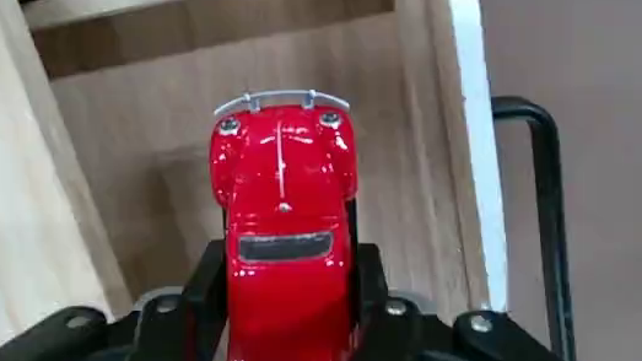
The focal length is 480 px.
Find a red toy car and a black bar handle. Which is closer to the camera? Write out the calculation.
Red toy car: pixel (282, 160), depth ≈ 13.7 cm
Black bar handle: pixel (508, 107), depth ≈ 18.9 cm
Depths: 13.7 < 18.9
Closer: red toy car
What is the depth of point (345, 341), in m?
0.13
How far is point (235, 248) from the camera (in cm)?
12.5
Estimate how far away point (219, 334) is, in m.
0.13
